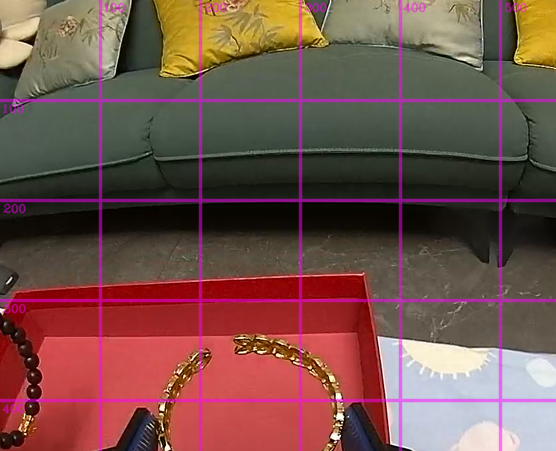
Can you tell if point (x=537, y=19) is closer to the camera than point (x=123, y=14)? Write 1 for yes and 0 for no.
1
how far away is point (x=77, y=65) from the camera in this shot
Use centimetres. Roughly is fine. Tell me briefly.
It's 101cm away.
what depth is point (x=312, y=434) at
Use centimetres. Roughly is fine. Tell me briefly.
The camera is 19cm from point (x=312, y=434).
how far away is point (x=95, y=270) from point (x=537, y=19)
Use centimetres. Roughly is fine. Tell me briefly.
About 134cm.
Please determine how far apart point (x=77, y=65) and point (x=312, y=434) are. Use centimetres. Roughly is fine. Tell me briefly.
I get 117cm.
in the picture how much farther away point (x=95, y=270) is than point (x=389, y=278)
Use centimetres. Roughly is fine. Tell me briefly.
I'd say 13cm.
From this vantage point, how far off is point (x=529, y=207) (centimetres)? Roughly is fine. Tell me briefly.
Maybe 71cm.
